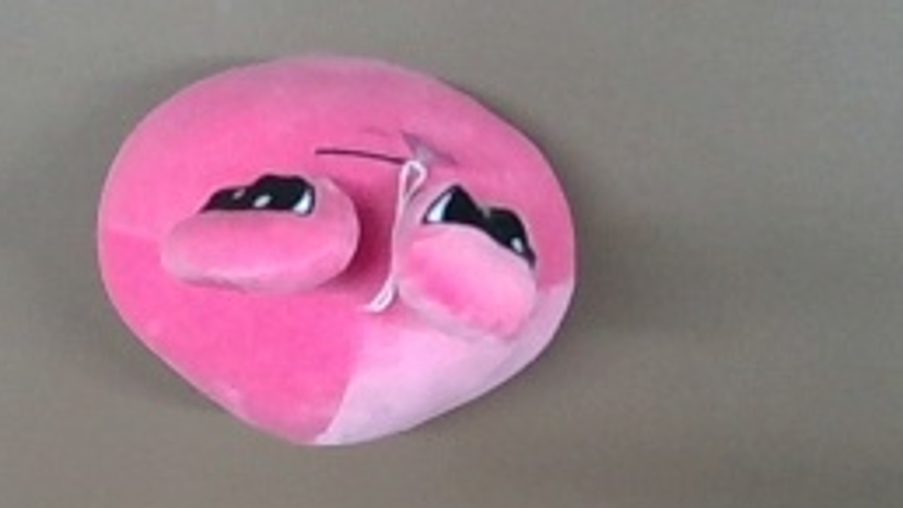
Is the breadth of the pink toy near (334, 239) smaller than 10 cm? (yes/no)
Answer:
No.
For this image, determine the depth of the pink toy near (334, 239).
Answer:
42.1 cm.
